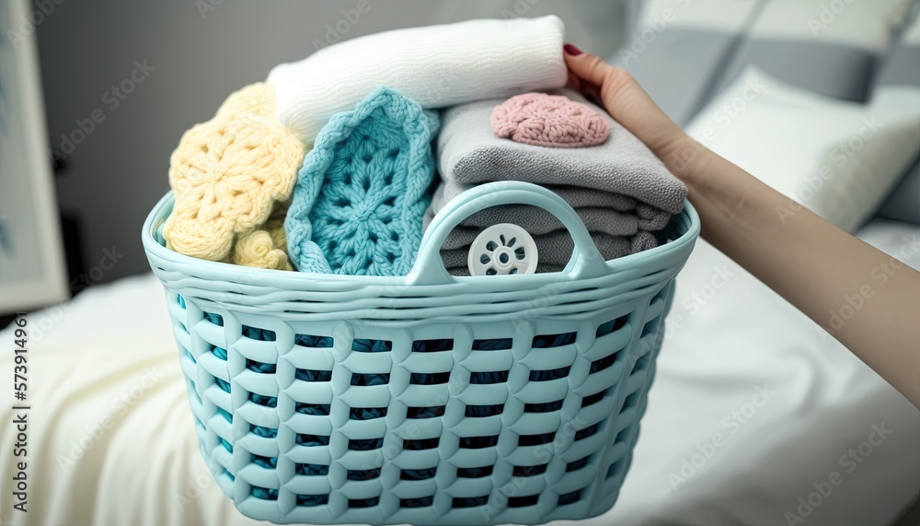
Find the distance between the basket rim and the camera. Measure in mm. I'd say 642 mm.
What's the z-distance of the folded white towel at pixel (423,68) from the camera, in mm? Looks like 802 mm.
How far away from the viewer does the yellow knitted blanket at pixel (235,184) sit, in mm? About 728 mm.
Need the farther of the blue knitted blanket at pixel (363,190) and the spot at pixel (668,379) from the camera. I think the spot at pixel (668,379).
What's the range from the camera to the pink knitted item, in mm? I'd estimate 768 mm.
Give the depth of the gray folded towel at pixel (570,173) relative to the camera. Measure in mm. Approximately 725 mm.
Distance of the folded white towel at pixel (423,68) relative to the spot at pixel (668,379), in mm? I'd say 502 mm.
